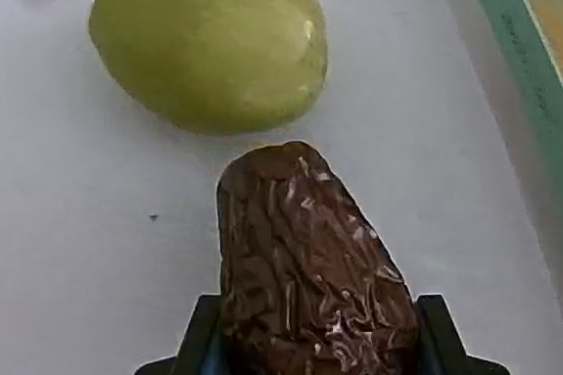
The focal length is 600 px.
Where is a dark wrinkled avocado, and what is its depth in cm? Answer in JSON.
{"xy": [319, 332], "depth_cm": 9.5}
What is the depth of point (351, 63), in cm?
14.3
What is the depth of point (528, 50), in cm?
12.0
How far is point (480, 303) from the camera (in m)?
0.129
